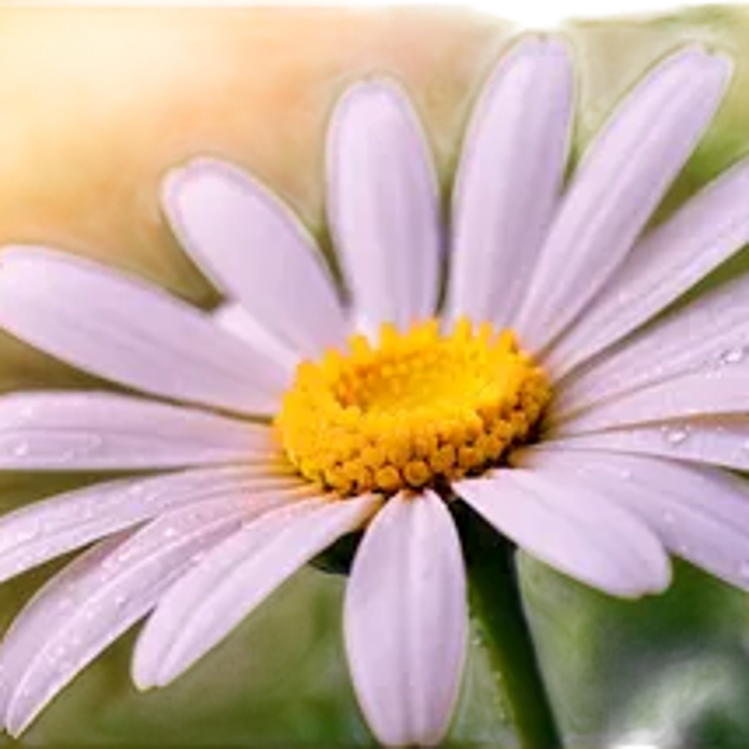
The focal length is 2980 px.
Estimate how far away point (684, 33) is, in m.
0.15
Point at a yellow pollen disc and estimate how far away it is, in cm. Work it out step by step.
Location: (411, 407)
Endpoints: (281, 435), (547, 379)
Apparent size = √((547 − 281)² + (435 − 379)²) = 272 px
Real size ≈ 1.3 cm
Depth = focal length × real size ÷ apparent size = 2980 × 1.3 ÷ 272 = 14.2 cm
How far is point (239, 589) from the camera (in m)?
0.13
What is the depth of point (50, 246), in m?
0.16
